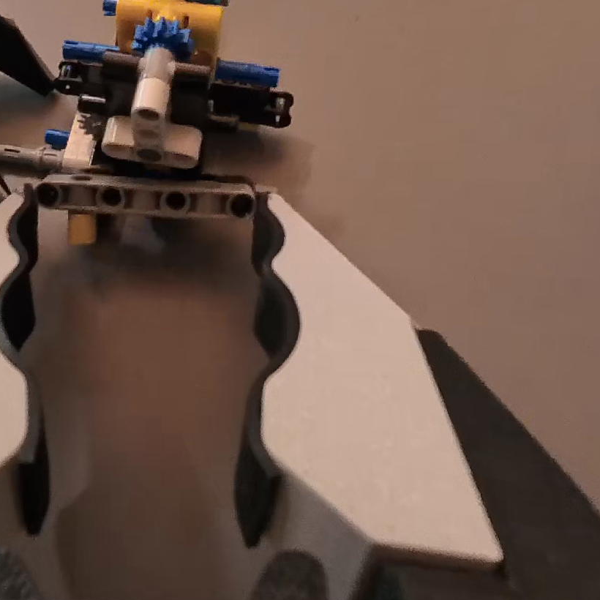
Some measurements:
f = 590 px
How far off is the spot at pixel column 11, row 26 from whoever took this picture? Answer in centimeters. About 14.6 centimeters from the camera.
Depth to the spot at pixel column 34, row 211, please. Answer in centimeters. Roughly 11.3 centimeters from the viewpoint.
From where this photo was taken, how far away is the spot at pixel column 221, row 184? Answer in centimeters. Estimated at 14.5 centimeters.
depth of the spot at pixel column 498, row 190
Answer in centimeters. It's 19.4 centimeters away.
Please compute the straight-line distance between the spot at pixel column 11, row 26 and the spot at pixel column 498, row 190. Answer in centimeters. That's roughly 15.1 centimeters.
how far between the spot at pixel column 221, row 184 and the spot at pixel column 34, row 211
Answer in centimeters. They're about 4.9 centimeters apart.
